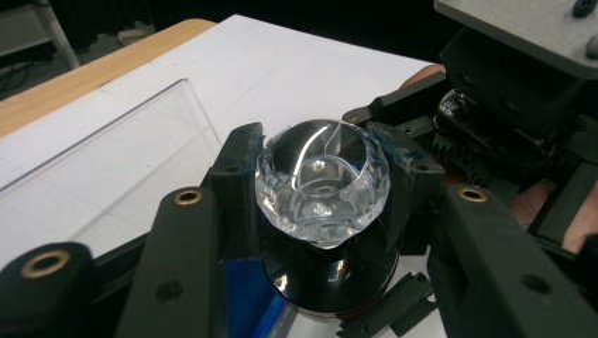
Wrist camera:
camera to the faceted crystal knob distance pls
Tell me briefly.
=> I'd estimate 3.7 inches.
How far should the jaws open to grab the faceted crystal knob? Tell me briefly.
=> That'd be about 1.6 inches.
